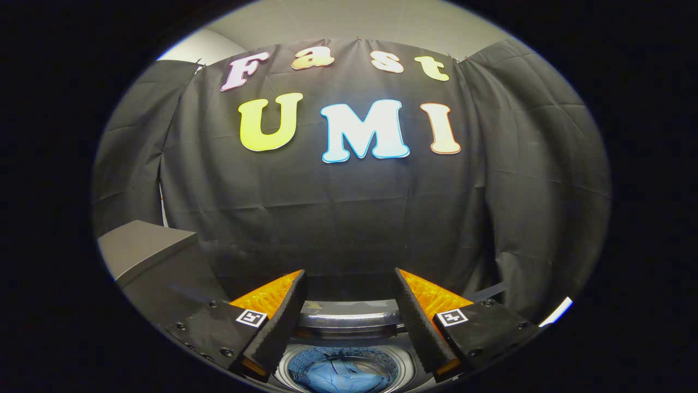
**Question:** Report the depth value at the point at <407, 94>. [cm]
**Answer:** ~55.9 cm

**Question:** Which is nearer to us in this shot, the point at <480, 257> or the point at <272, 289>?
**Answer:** The point at <272, 289>

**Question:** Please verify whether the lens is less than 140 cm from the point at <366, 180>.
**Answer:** Yes

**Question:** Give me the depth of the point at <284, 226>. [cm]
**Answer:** ~59.8 cm

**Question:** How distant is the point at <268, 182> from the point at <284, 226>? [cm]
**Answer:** ~19.3 cm

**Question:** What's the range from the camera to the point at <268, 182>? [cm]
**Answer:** ~57.8 cm

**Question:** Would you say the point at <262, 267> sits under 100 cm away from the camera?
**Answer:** Yes

